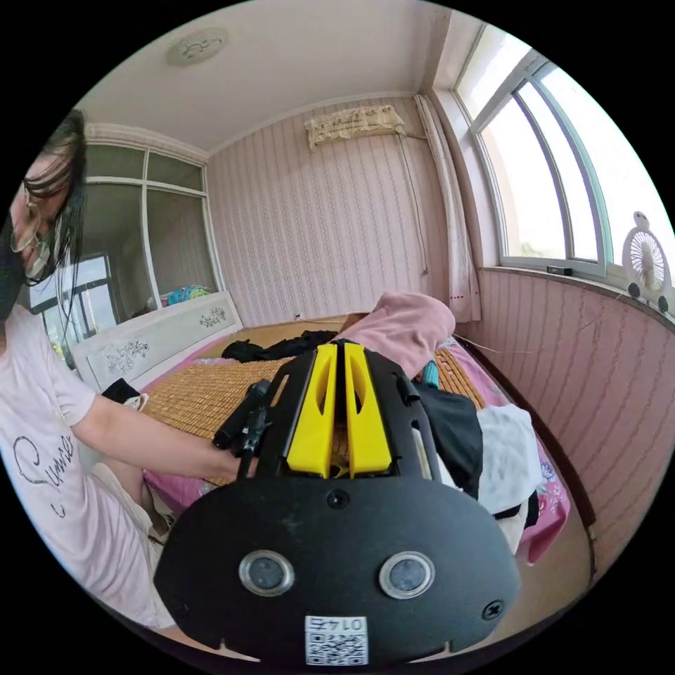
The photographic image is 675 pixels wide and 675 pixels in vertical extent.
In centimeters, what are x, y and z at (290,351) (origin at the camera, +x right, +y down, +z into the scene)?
(-32.3, 3.5, 129.0)

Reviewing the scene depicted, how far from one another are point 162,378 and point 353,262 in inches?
84.53

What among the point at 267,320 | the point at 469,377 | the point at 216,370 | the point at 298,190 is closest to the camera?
the point at 469,377

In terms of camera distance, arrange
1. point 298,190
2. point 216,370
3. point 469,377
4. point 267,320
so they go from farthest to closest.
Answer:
point 267,320 > point 298,190 > point 216,370 > point 469,377

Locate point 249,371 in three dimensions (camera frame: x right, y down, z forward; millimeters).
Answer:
(-563, 162, 1177)

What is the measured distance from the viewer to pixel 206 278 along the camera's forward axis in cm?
217.0

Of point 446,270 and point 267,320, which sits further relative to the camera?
point 267,320

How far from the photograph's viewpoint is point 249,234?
202.2cm

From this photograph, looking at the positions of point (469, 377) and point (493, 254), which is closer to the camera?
point (469, 377)

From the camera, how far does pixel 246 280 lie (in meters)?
2.244

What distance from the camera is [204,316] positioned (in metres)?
1.900

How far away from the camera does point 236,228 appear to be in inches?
78.95

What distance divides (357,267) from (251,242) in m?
1.314

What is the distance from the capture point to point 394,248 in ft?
6.175

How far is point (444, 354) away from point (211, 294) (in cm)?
243.0

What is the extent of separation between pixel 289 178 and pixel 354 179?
72.8 centimetres

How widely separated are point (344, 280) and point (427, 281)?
906 mm

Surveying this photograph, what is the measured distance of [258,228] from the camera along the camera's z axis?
1.982 meters

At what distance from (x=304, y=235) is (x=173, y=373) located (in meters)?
1.891

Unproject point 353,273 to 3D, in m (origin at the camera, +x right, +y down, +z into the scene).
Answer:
(0.158, -0.773, 2.038)

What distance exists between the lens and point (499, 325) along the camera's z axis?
1368 mm

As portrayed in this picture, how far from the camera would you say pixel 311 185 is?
172.5 cm

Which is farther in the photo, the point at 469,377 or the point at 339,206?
the point at 339,206
